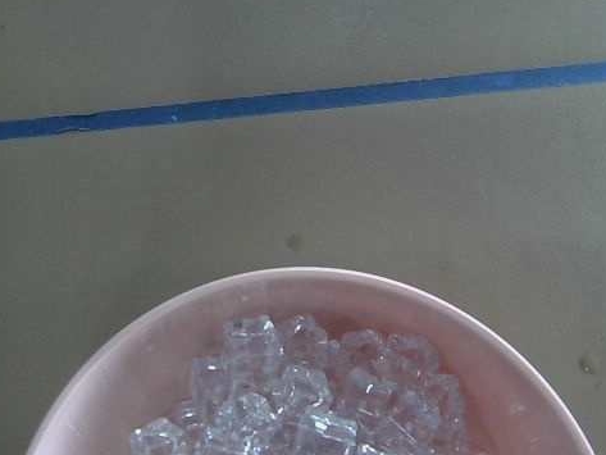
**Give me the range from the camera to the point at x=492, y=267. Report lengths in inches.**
11.4 in.

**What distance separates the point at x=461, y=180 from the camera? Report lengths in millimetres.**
296 mm.

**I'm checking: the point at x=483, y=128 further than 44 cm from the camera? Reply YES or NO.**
NO.

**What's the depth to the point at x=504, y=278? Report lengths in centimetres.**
28.9 cm.

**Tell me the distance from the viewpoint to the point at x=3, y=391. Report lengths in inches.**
12.1 in.

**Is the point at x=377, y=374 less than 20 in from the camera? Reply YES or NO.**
YES.

